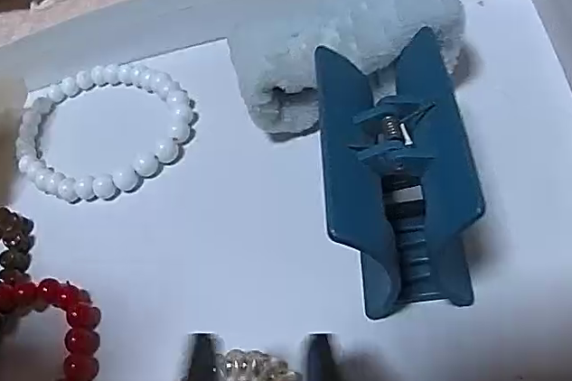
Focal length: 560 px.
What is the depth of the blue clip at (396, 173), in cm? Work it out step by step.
True span: about 3.3 cm
Edges: (323, 185), (472, 162)
Apparent span = sqrt((472 - 323)^2 + (185 - 162)^2) = 151 px
Distance from the camera = focal length * true span / apparent span = 560 * 3.3 / 151 = 12.2 cm
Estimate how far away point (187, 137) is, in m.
0.215
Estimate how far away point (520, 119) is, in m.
0.169
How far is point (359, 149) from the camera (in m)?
0.130
